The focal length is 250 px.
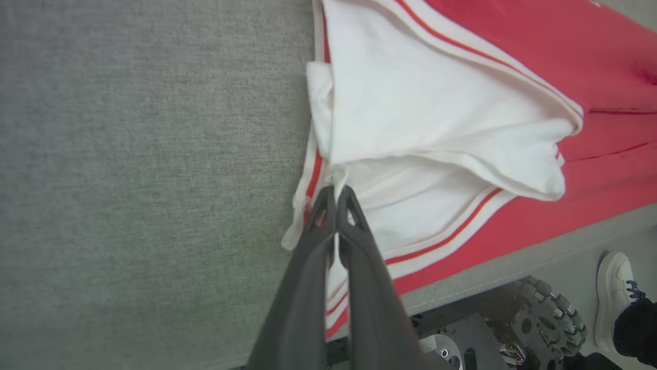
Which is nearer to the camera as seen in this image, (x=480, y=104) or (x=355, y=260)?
(x=355, y=260)

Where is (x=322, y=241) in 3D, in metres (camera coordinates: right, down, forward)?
(-0.002, 0.020, 0.075)

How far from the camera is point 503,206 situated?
149mm

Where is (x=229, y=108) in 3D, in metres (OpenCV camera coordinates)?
(-0.041, -0.028, 0.104)

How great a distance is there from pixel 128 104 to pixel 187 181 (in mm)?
36

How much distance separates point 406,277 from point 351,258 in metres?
0.079

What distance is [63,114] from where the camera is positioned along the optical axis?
0.288 feet

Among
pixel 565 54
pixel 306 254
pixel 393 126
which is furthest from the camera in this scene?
pixel 565 54

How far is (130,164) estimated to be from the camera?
95 millimetres

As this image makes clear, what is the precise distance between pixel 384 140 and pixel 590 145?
16.7 centimetres

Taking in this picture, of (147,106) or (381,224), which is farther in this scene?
(381,224)

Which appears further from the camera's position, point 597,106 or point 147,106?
point 597,106

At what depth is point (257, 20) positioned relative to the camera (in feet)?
0.349

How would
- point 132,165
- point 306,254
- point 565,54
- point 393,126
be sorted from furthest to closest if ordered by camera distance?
point 565,54 → point 393,126 → point 132,165 → point 306,254

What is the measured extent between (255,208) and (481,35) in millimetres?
148

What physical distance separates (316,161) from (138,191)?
72mm

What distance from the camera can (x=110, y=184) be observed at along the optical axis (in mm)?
93

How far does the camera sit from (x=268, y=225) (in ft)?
0.368

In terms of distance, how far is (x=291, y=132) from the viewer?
112 millimetres

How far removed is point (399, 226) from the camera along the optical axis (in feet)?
0.418

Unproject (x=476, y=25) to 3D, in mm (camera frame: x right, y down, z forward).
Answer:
(80, -81, 132)

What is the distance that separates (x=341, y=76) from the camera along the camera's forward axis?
4.28 inches

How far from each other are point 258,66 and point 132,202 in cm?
7.5
